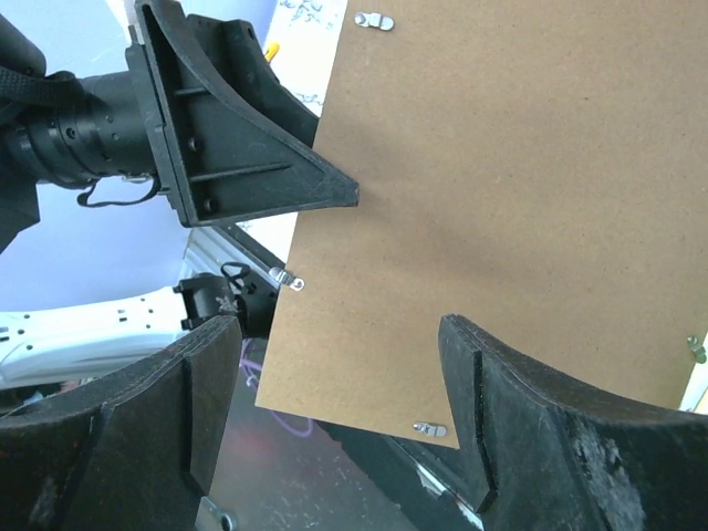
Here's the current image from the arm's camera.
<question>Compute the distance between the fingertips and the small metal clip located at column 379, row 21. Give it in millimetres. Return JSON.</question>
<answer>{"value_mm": 199}</answer>
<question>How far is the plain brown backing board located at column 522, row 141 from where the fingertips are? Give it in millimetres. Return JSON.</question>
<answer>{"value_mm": 198}</answer>
